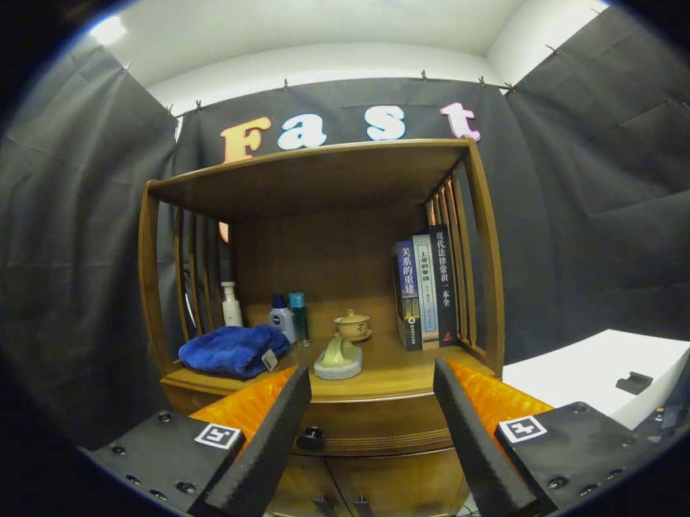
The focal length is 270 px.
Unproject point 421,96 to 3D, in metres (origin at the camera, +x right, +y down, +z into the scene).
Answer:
(0.422, -1.094, 1.266)

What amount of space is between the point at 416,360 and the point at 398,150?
422 mm

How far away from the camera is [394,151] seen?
1.297 feet

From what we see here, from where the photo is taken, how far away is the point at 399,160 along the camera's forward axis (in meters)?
0.43

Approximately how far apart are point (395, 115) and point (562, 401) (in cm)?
155.1

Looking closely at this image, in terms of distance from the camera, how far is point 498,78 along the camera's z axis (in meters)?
1.27

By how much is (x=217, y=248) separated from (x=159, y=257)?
0.78 meters

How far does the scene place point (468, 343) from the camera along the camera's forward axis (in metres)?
0.45

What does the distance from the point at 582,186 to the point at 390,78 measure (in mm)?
1311

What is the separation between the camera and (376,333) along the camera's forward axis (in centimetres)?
71.2

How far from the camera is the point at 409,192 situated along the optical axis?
24.18 inches

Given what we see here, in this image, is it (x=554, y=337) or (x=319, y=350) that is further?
(x=554, y=337)

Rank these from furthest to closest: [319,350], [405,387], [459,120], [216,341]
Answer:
[459,120]
[319,350]
[216,341]
[405,387]

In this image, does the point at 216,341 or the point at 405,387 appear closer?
the point at 405,387

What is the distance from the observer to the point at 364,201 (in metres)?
0.68

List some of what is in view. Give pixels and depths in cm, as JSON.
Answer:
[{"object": "white pump bottle", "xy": [231, 305], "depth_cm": 64.9}, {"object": "crumpled blue towel", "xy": [231, 350], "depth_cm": 43.0}, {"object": "tall brown wooden cabinet", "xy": [322, 296], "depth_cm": 74.1}, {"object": "saucer", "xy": [353, 325], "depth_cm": 62.3}, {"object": "wooden counter", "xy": [397, 375], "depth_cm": 39.9}]

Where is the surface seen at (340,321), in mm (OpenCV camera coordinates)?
(-12, 172, 630)

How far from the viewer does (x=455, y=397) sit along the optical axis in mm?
96
